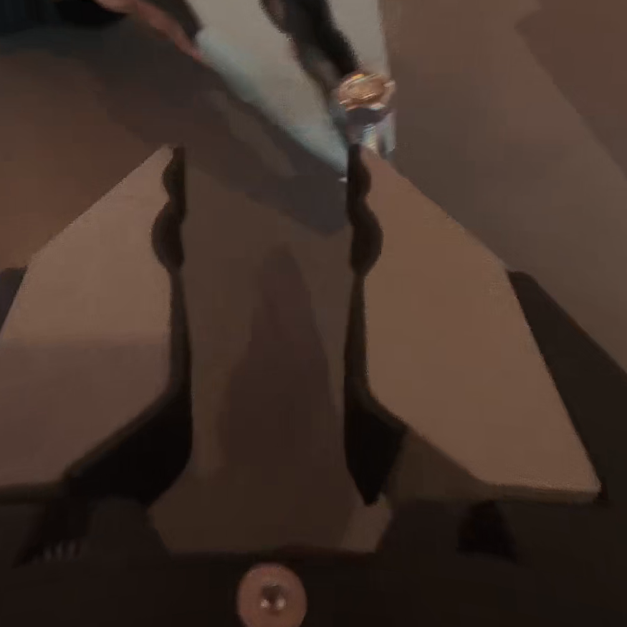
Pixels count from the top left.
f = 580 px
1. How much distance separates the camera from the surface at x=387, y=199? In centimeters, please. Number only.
11.1
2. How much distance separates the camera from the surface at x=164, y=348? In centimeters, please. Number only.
8.0
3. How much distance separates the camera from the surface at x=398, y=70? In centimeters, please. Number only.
26.3
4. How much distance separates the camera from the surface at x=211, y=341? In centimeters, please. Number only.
21.7
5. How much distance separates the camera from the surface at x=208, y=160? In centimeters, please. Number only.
25.0
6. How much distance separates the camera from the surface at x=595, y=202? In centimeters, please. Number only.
22.6
